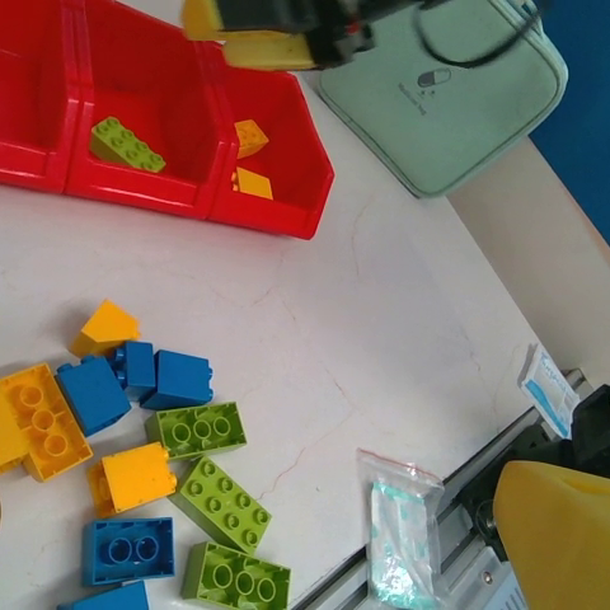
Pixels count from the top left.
If every pixel's x is replaced by image width minus x, does the blue brick @ x=97, y=399 then sit to the left or right of the green brick @ x=224, y=577? right
If the gripper's lateral error is its position minus the blue brick @ x=97, y=399's, with leftward positive in the camera view, is that error positive or negative? negative
When a scanner sweeps this picture from top to bottom, does it reach the blue brick @ x=97, y=399 earlier than the green brick @ x=224, y=577? yes
